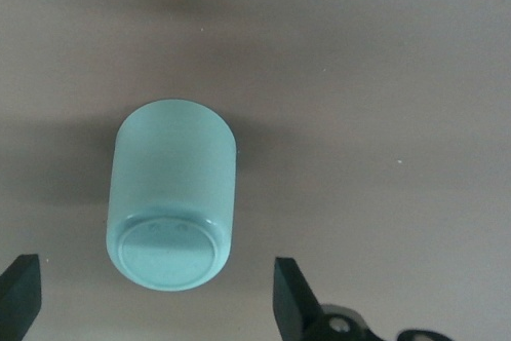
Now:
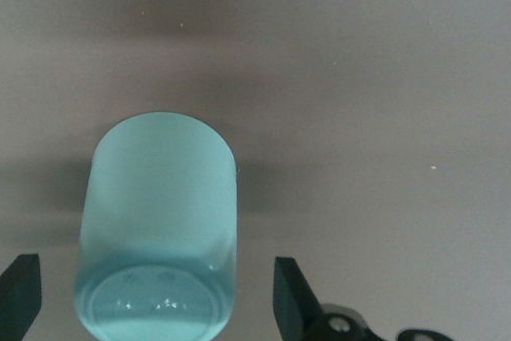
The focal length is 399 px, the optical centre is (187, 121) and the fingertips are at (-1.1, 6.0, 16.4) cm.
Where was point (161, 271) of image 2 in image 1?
[178, 223]
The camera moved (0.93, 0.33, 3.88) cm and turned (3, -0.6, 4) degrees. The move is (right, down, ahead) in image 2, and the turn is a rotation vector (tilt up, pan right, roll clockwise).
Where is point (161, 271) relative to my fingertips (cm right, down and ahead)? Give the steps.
Same point in image 1: (178, 223)
Lens distortion: small
Corrected for the turn = (178, 223) rotated by (-3, 0.6, -4) degrees = (190, 246)
Parallax in x = 190 - 161 = 29 px
Pixels from centre = 190 - 187 = 3 px
Depth = (focal length * move right - pixels from centre * move ahead) / parallax = (399 * 0.93 - 3 * 3.88) / 29 = (371.07 - 11.64) / 29 = 359.43 / 29 = 12.4 cm
Right of the camera = (x - centre x) * depth / focal length = (161 - 187) * 12.4 / 399 = -0.8 cm
Down from the camera = (y - centre y) * depth / focal length = (271 - 121) * 12.4 / 399 = 4.7 cm
From the fingertips = (right, down, depth) - fingertips = (-0.8, 4.7, 12.4) - (-1.1, 6.0, 16.4) = (0.3, -1.3, -4.0) cm
Between the fingers? maybe
